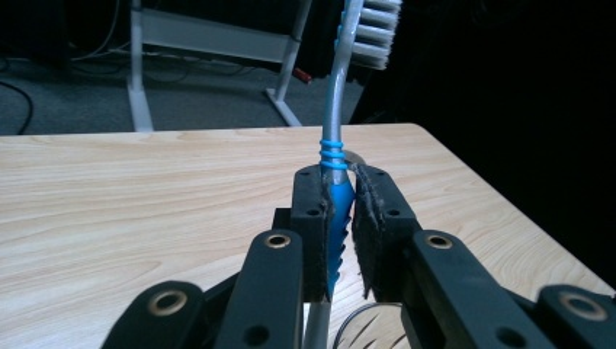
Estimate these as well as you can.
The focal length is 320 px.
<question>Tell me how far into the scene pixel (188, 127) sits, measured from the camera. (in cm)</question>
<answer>The depth is 143.2 centimetres.</answer>
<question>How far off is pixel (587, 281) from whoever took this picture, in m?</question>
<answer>It's about 0.424 metres away.</answer>
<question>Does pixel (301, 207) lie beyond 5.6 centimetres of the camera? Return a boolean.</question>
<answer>True</answer>
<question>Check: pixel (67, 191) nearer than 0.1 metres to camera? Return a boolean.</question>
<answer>False</answer>
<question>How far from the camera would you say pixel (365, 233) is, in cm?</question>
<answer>Pixel (365, 233) sits about 9.0 centimetres away.</answer>
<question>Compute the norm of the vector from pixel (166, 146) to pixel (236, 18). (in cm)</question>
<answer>Roughly 136.4 centimetres.</answer>
